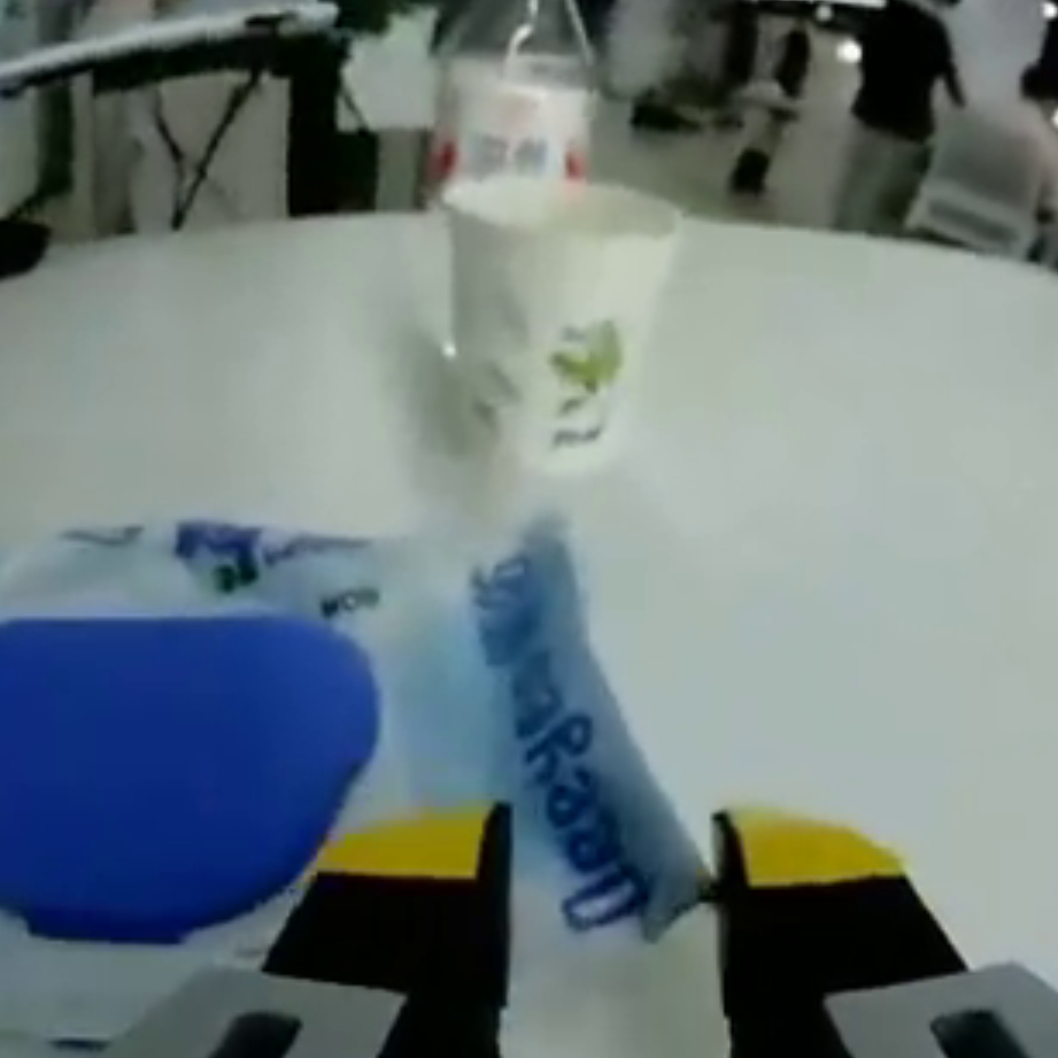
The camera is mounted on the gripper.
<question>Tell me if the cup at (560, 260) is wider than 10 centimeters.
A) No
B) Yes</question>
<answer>A)</answer>
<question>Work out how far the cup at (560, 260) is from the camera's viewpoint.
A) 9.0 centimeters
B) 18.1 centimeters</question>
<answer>B)</answer>
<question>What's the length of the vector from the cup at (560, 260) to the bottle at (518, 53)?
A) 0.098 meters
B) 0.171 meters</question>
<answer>A)</answer>
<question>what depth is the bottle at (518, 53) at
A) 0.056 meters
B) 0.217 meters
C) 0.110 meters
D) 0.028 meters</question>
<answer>B)</answer>
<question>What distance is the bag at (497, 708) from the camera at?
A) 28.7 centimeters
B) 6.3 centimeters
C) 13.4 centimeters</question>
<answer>C)</answer>
